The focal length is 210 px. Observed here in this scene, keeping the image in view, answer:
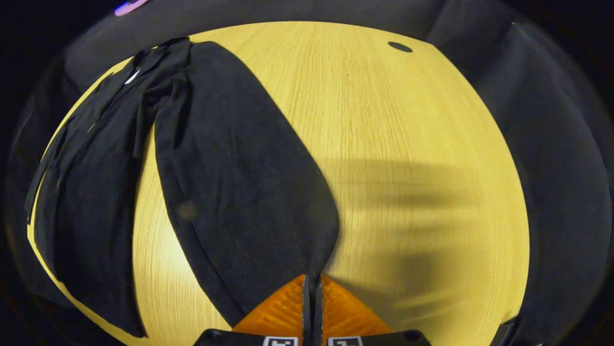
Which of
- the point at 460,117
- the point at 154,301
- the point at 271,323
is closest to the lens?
the point at 271,323

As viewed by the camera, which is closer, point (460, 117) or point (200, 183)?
point (200, 183)

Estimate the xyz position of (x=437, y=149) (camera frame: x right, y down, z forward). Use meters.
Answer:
(0.152, -0.039, 0.218)

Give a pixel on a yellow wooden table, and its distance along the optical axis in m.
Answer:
[405, 155], 0.210 m

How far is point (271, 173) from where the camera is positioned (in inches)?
7.21

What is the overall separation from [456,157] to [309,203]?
19.2 cm

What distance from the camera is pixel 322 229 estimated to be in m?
0.159

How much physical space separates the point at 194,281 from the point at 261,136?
16.2 centimetres

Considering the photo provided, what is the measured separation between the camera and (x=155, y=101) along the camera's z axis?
9.23 inches

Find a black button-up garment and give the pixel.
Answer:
(89, 175)

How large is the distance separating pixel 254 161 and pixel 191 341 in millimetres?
202

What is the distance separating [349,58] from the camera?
1.007 feet

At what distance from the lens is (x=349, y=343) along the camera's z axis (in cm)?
5.4

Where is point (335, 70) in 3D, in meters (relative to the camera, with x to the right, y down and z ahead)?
(0.040, -0.175, 0.282)

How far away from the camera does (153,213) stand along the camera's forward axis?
0.167 meters

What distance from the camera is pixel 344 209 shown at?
17.5 cm

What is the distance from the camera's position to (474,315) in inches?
4.68

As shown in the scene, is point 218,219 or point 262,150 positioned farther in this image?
point 262,150

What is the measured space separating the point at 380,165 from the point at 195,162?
0.179m
